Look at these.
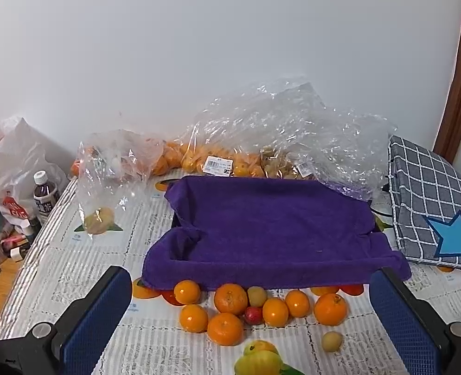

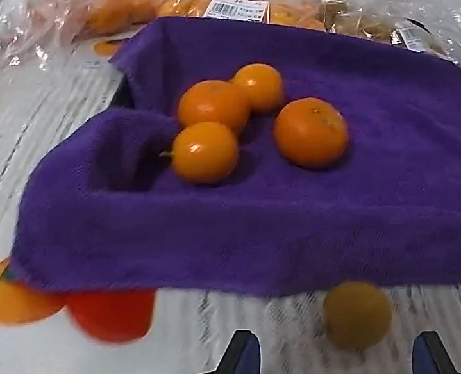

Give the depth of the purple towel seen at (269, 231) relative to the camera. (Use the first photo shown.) 45.8 cm
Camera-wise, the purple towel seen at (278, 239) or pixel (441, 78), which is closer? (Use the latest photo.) the purple towel seen at (278, 239)
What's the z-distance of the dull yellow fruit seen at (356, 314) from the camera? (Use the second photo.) 13.7 cm
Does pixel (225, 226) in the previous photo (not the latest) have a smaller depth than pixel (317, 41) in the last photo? nope
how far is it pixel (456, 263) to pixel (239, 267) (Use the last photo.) 10.4 cm
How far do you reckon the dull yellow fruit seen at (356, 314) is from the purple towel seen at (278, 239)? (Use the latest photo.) 4.2 cm
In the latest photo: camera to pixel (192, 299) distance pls 16.0 cm
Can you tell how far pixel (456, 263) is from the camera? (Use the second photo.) 16.3 cm
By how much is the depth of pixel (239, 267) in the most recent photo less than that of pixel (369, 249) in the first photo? 26.0 cm
